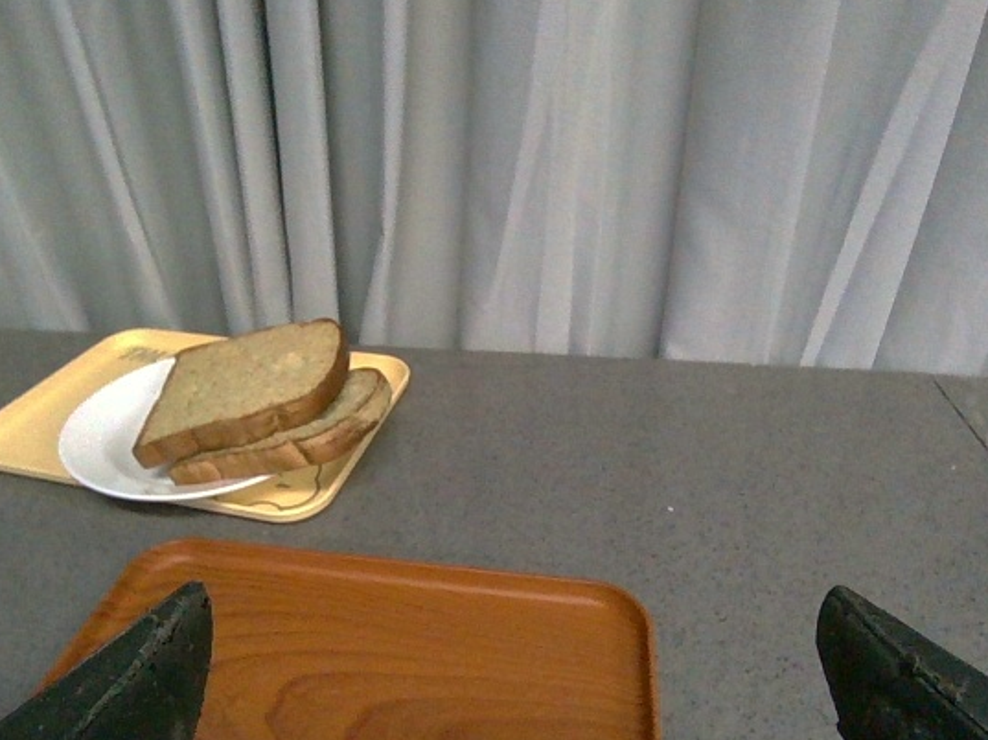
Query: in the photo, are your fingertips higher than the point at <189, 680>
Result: Yes.
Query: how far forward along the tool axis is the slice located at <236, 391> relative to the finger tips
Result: 14.3 inches.
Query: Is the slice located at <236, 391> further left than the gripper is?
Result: Yes.
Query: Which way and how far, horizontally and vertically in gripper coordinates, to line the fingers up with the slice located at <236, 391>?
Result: Left by 6.1 inches, down by 5.7 inches.
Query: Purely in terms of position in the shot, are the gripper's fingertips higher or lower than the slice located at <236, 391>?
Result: Lower.
